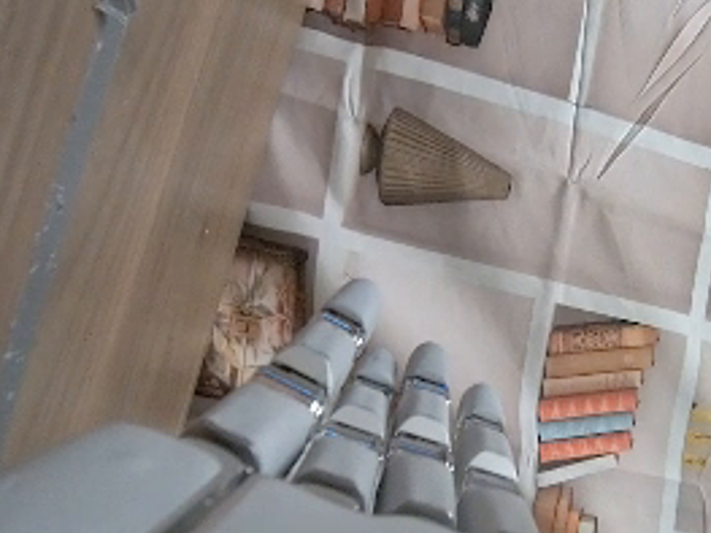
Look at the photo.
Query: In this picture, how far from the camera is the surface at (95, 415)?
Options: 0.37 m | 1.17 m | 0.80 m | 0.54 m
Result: 0.37 m
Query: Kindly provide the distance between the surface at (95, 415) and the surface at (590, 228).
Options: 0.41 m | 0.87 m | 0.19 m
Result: 0.41 m
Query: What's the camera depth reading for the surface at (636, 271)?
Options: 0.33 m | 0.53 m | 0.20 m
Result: 0.53 m
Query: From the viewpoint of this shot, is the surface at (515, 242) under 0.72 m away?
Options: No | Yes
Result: Yes
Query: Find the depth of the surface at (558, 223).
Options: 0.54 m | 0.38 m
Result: 0.54 m
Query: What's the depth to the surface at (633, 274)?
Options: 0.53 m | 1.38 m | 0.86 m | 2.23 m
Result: 0.53 m
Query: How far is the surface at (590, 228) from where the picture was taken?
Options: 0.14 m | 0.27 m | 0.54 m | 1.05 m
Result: 0.54 m
